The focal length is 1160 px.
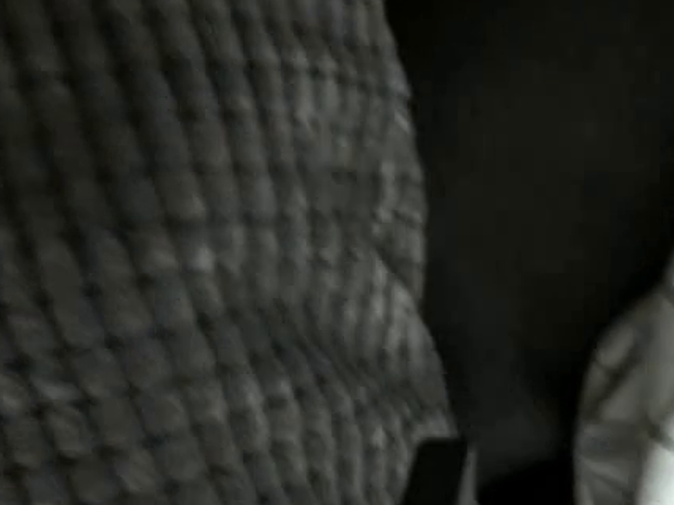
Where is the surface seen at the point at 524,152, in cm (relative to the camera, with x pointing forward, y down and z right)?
(38.9, -3.4, 6.3)

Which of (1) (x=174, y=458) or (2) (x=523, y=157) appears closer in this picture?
(1) (x=174, y=458)

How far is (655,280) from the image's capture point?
15.35 inches

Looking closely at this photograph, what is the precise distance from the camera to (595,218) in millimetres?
391

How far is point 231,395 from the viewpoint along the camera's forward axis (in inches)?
11.47

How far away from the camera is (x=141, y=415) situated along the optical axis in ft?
0.926

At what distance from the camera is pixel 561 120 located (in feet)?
1.263

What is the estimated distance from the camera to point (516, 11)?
1.251 feet

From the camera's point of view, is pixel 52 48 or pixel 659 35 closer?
pixel 52 48

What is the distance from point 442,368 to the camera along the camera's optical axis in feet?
1.365

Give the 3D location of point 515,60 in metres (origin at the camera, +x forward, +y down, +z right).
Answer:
(0.383, -0.063, 0.059)

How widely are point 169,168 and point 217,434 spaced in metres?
0.065

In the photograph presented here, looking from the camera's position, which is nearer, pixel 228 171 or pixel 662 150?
pixel 228 171

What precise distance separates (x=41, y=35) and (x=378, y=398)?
0.126 metres

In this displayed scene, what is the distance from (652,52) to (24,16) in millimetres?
192

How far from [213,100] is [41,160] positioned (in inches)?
1.65

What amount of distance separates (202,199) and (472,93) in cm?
12.9

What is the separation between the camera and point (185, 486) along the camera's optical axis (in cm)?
28.6

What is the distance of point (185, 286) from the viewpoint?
28.9 cm

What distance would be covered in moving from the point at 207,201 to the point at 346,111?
0.053 m

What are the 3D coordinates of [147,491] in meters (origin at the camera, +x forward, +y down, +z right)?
(0.282, 0.057, -0.044)
